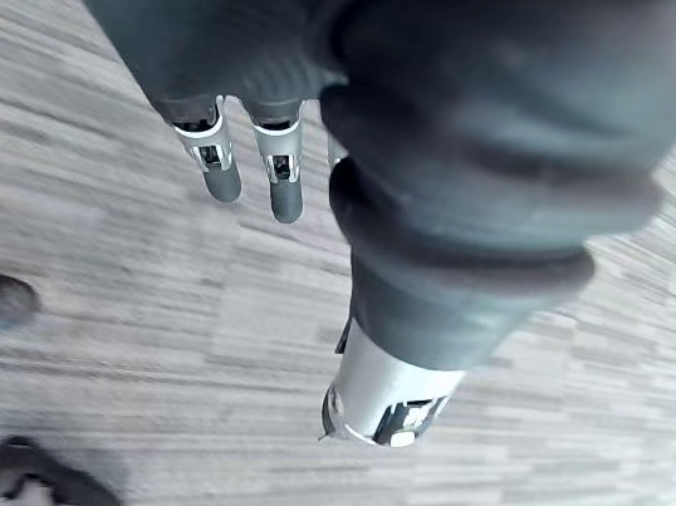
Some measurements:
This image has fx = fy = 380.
1. Is the surface at x=5, y=401 nearer the camera than the surface at x=627, y=145, or is it the reverse?
The surface at x=627, y=145 is closer.
2. If I'm looking through this camera, how far away is the surface at x=419, y=306?
Somewhere near 7.3 cm.
3. Compared with the surface at x=473, y=291, is the surface at x=64, y=354 closer to the camera? Yes or no?
No.
4. What is the depth value of the surface at x=91, y=268?
Roughly 52.4 cm from the viewpoint.
